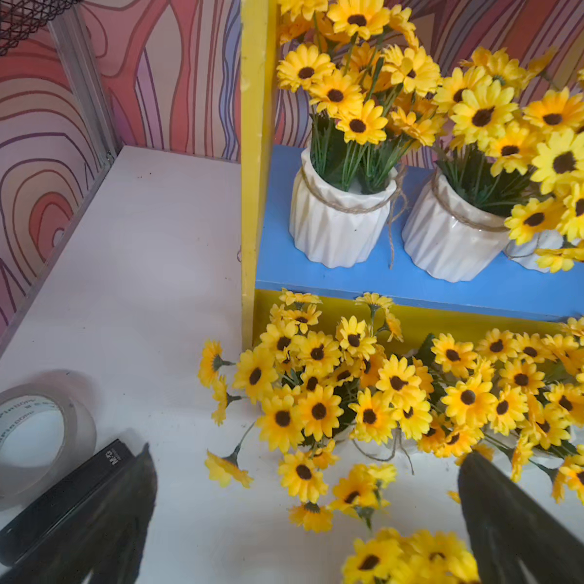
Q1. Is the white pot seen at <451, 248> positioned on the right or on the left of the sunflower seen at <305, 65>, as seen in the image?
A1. right

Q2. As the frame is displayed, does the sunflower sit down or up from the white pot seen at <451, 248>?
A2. up

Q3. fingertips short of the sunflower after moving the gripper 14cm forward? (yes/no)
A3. yes

